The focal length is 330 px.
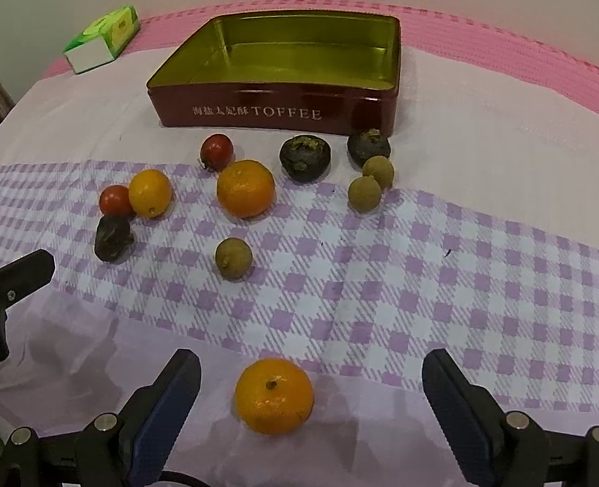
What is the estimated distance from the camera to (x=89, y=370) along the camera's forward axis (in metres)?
0.193

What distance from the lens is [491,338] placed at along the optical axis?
7.13 inches

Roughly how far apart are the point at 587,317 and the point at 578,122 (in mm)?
264

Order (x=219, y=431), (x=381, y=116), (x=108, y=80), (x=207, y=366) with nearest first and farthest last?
(x=219, y=431) < (x=207, y=366) < (x=381, y=116) < (x=108, y=80)

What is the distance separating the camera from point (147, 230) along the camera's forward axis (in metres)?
0.247

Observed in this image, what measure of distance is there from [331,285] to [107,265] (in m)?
0.177

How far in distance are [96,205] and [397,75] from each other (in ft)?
0.953

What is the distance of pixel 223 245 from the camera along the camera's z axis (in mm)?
208

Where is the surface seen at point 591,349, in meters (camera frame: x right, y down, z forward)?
(0.215, 0.074, 0.163)

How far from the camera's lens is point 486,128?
0.272 m

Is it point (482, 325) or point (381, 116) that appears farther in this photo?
point (381, 116)

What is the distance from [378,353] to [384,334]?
0.040ft

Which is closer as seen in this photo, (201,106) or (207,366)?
(207,366)

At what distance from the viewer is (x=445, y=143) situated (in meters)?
0.263

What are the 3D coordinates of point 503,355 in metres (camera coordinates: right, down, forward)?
(0.131, 0.070, 0.175)

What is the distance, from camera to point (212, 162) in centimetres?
25.7

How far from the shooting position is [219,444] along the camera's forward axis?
165mm

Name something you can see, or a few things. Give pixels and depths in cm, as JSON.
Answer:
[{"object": "empty red toffee tin", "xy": [271, 113], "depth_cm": 27.1}]
